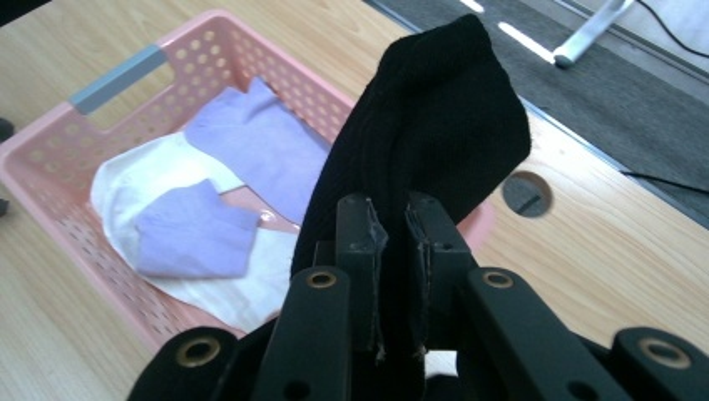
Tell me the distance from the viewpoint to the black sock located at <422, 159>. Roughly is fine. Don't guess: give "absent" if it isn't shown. roughly 10 centimetres
